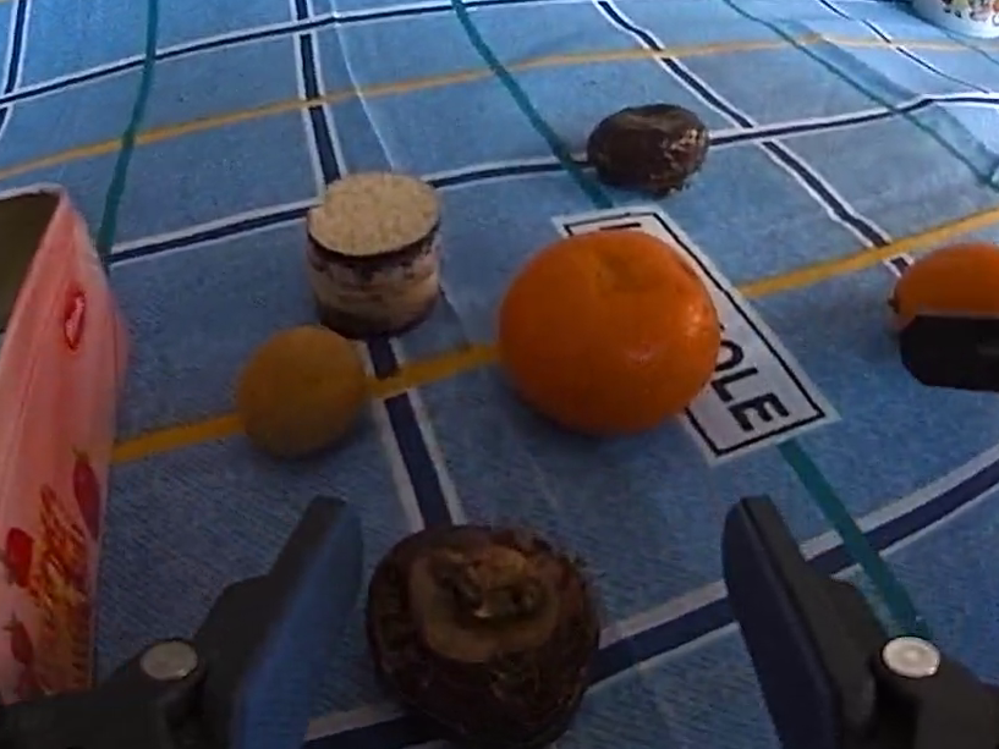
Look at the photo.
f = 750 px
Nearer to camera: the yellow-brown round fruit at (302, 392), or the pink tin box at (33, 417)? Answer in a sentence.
The pink tin box is closer.
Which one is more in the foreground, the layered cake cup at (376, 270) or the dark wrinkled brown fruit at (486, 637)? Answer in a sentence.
The dark wrinkled brown fruit is closer.
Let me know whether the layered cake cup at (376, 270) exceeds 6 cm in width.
nope
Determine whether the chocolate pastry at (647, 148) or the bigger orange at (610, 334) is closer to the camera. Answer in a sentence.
That's the bigger orange.
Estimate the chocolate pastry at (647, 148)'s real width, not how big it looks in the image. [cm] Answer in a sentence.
I'd say 3.7 cm.
